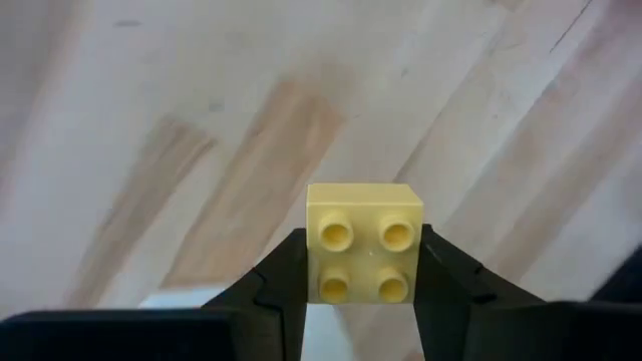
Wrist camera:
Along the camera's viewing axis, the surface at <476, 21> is 17.2 cm out.
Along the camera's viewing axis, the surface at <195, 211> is 18.6 cm out.
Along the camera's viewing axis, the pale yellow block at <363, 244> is 9.0 cm out.
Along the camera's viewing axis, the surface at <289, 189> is 18.9 cm out.
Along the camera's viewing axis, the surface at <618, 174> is 21.2 cm out.
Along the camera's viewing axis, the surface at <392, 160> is 19.1 cm out.
